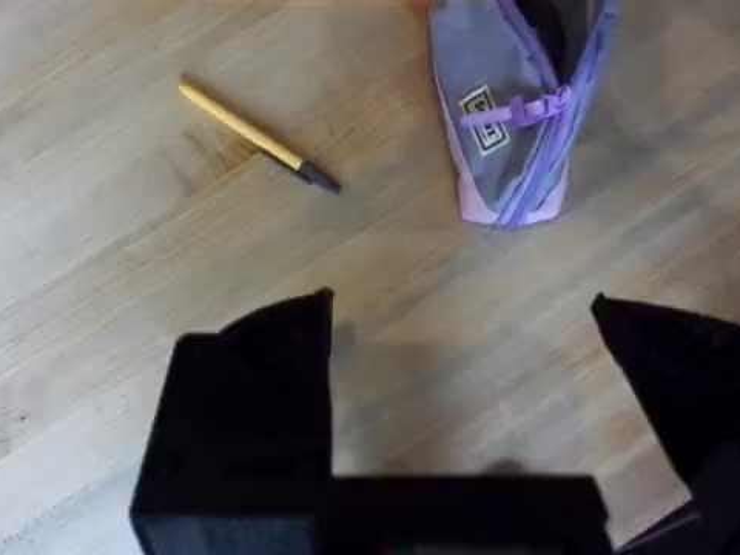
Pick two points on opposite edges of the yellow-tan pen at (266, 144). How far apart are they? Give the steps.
Real size ≈ 14.4 cm
Edge pixels: (179, 86), (337, 192)
Apparent size = √((337 − 179)² + (192 − 86)²) = 190 px
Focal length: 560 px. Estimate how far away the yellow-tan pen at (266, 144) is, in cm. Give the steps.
Distance = focal length × real size / apparent size = 560 × 14.4 / 190 = 42.4 cm
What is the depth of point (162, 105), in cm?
42.9
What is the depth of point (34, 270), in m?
0.41
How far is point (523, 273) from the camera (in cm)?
39.7
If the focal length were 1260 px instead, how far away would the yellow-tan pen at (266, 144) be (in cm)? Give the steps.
Distance = focal length × real size / apparent size = 1260 × 14.4 / 190 = 95.5 cm
